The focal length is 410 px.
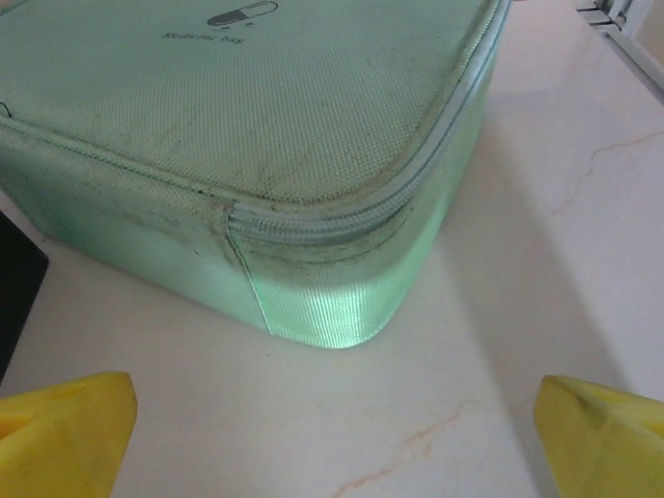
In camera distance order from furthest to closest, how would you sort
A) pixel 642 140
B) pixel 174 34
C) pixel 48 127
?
pixel 642 140
pixel 174 34
pixel 48 127

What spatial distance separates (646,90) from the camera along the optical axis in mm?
292

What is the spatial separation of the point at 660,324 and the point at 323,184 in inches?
6.78

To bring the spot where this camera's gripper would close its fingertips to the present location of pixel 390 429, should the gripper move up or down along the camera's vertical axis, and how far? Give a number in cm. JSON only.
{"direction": "down", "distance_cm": 3.9}

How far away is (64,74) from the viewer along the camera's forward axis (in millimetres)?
181

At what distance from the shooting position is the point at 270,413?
17.1cm

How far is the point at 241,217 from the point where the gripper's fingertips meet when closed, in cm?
6.1

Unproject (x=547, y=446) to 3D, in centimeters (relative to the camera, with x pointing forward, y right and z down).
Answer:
(9.0, 4.9, 4.5)

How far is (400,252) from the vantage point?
5.97 inches

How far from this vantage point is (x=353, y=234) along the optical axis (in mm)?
125

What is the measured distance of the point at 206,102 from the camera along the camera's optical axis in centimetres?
16.0

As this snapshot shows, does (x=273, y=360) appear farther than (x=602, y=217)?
No

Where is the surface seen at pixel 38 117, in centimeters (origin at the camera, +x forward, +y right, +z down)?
(16.3, -11.8, -5.3)

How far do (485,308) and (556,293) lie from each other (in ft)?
0.121

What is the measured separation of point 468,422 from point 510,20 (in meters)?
0.367

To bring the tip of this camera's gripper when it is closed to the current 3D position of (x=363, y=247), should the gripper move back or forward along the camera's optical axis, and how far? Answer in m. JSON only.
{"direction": "forward", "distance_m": 0.037}

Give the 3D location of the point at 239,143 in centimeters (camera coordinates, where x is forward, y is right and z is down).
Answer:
(14.2, -3.1, -3.6)

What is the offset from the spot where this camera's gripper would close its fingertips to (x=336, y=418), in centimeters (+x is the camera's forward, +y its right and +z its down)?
(7.4, 0.2, 3.7)

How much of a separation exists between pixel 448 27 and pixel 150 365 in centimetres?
20.3

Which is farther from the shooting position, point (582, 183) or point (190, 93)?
point (582, 183)

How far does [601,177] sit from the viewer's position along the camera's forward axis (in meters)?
0.241

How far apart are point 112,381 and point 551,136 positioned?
0.931 feet

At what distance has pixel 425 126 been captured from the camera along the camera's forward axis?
138 millimetres

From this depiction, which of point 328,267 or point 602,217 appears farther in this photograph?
point 602,217

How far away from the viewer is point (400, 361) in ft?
0.593

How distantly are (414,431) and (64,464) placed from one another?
0.418 feet

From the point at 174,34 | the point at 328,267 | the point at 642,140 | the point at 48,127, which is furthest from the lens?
the point at 642,140
